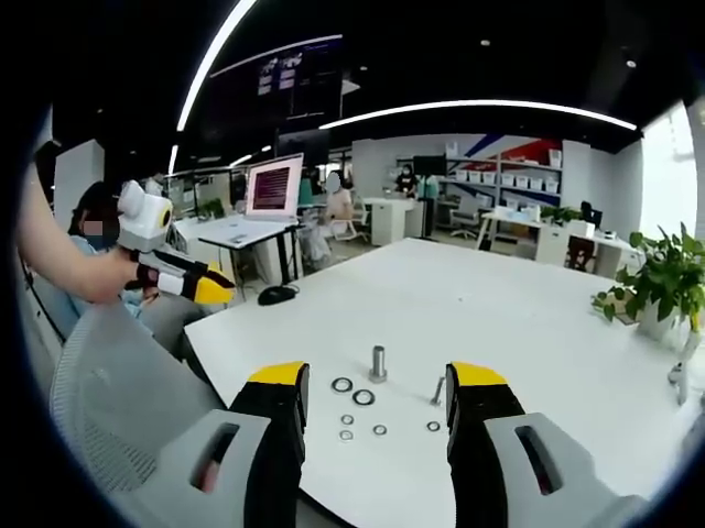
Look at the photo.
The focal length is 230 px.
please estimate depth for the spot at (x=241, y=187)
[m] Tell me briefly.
The spot at (x=241, y=187) sits about 4.37 meters away.
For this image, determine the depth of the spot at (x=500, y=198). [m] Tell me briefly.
I'd estimate 4.72 meters.
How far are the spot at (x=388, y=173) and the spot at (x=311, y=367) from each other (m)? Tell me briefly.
Close to 6.45 meters.
